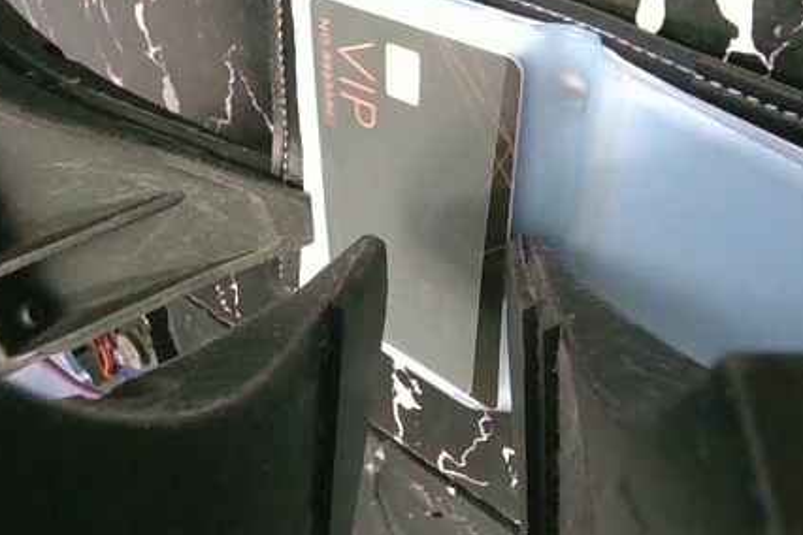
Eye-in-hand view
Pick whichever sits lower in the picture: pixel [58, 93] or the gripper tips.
In the picture, the gripper tips appear lower than pixel [58, 93].

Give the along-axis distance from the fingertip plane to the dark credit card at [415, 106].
About 0.020 meters.

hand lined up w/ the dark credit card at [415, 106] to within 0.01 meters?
no

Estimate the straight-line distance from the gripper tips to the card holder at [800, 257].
The gap is 0.067 meters.

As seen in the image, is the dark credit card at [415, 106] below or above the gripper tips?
In the image, the dark credit card at [415, 106] is above the gripper tips.

